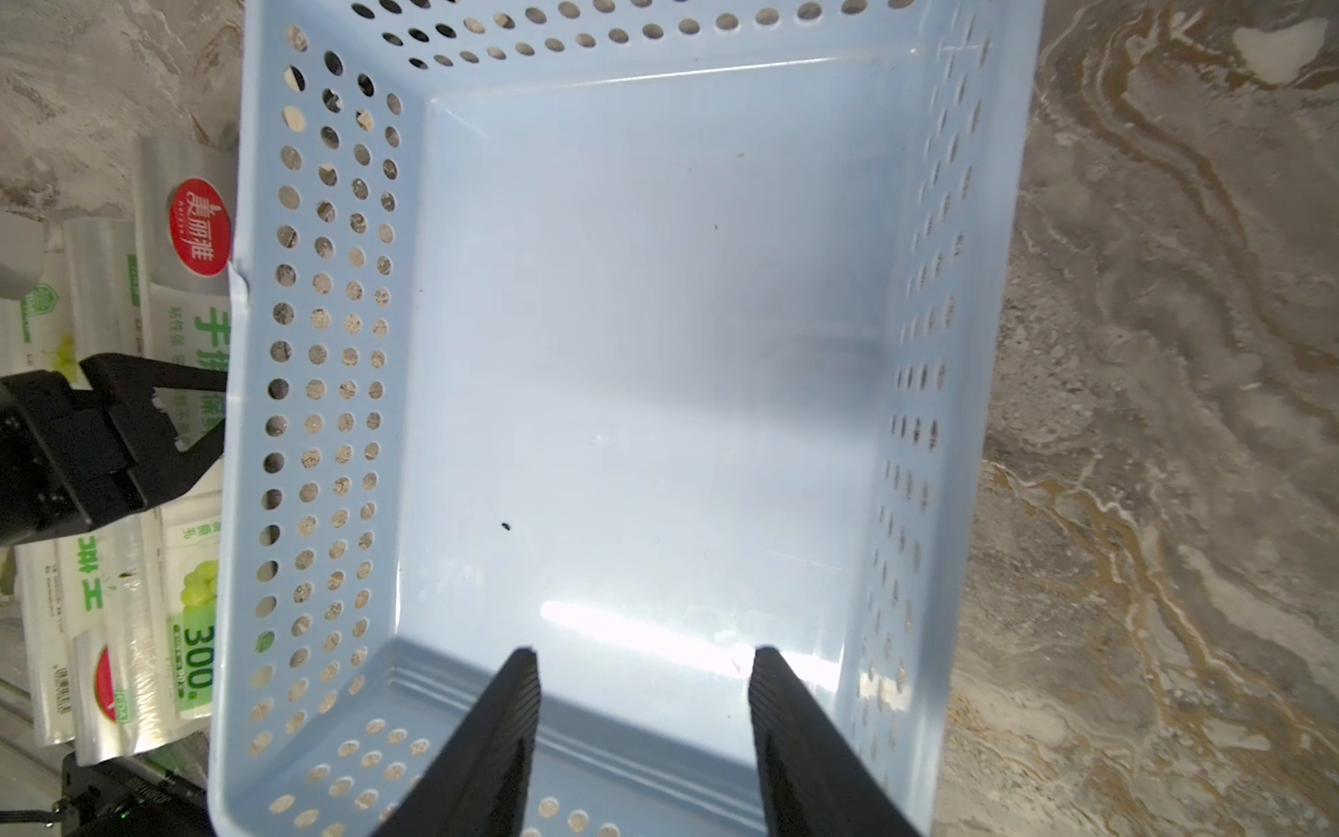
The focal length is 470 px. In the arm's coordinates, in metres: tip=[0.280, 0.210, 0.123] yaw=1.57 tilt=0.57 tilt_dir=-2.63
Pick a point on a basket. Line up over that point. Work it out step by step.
Basket: pixel (621, 251)
Where the gripper would land: (732, 545)
Offset right in the image ≈ -0.050 m
Offset up in the image ≈ 0.123 m
Image right, in the arm's axes = (cos(yaw), sin(yaw)) = (cos(1.57), sin(1.57)) = (0.001, 1.000)
Image up, in the arm's axes = (-sin(yaw), cos(yaw)) = (-1.000, 0.001)
Move = offset right * image right + offset up * image up = -0.050 * (0.001, 1.000) + 0.123 * (-1.000, 0.001) = (-0.123, -0.050) m
Target = tip + move = (0.280, 0.210) + (-0.123, -0.050) = (0.157, 0.160) m
Length of the move = sqrt((-0.123)^2 + (-0.050)^2) = 0.133 m
Lined up before the move (within 0.02 m)? 0.133 >= 0.02, so no
